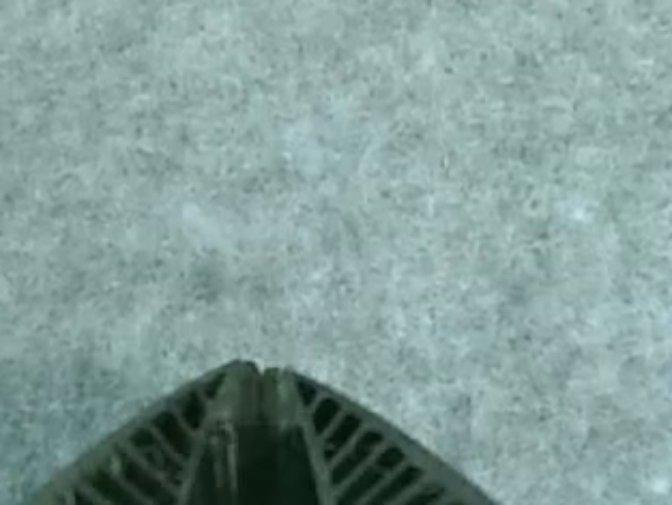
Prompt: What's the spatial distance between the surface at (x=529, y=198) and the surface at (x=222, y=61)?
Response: 6.7 cm

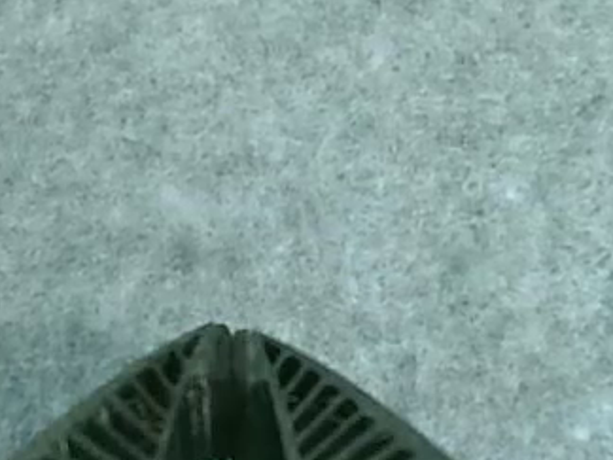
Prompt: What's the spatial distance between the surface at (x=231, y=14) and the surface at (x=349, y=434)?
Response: 12.2 cm

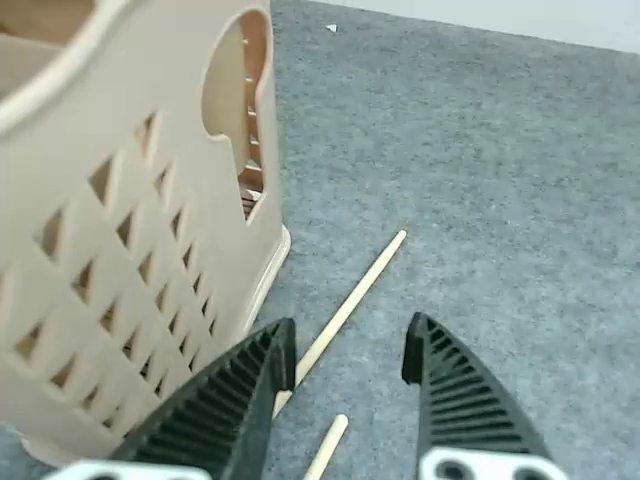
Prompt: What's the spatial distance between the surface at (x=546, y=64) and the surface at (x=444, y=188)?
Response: 19.0 cm

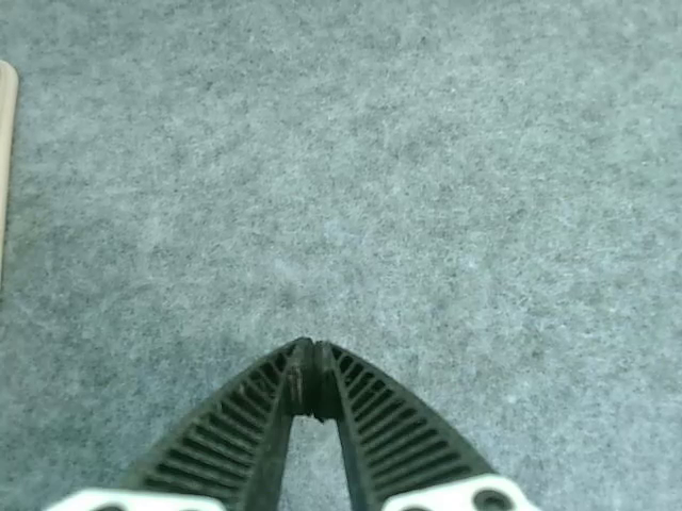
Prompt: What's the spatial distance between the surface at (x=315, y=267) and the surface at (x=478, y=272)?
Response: 6.2 cm

